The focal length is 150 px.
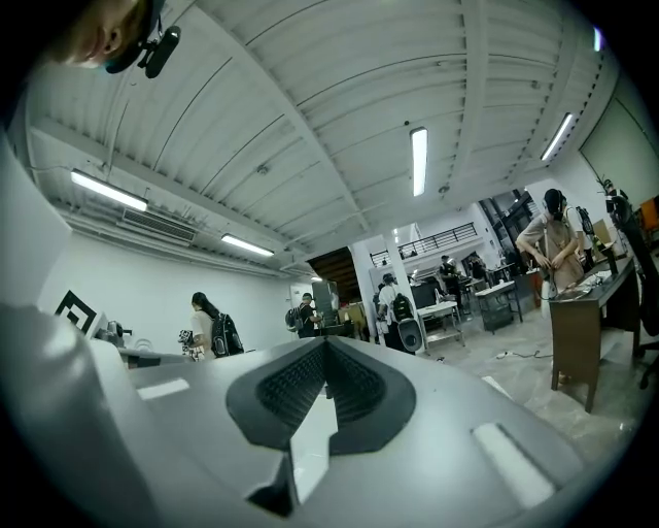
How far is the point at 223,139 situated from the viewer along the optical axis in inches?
45.82

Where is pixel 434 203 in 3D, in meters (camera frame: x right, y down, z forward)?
(2.306, -1.253, 2.877)

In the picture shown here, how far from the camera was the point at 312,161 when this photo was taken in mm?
1700

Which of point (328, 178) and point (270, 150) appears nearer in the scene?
point (270, 150)

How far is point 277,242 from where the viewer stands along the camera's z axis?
3.04 meters

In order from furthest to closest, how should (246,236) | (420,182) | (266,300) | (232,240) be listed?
1. (266,300)
2. (246,236)
3. (232,240)
4. (420,182)

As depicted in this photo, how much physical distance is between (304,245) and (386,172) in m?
2.48

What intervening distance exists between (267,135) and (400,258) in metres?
2.94

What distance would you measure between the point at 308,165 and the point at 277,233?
1.62 metres

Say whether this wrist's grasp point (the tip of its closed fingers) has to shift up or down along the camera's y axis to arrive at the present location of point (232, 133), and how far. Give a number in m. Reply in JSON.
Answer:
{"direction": "up", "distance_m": 1.324}

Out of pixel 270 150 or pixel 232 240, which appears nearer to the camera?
pixel 270 150

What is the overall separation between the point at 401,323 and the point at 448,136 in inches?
103.84

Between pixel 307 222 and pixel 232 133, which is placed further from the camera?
pixel 307 222

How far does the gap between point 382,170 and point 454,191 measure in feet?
6.31

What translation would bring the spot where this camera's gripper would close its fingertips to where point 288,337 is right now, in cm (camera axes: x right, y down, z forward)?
(-119.4, 230.6, 434.9)

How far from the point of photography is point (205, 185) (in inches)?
62.53

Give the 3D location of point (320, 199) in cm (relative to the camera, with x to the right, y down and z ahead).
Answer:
(-11.1, -99.1, 238.9)

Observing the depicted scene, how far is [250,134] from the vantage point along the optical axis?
1213mm

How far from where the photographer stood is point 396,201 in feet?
8.98

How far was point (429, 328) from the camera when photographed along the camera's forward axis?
2.76 metres

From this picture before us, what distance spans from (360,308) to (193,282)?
11.536ft

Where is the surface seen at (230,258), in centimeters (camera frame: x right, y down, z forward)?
(-229.0, -7.3, 330.6)

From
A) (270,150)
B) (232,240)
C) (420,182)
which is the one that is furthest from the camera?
(232,240)

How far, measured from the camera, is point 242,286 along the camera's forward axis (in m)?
3.62

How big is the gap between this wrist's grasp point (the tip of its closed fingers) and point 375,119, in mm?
2004

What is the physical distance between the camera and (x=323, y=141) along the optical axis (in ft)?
4.84

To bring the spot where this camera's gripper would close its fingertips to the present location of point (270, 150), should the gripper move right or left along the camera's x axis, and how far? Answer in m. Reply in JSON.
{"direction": "left", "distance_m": 0.625}
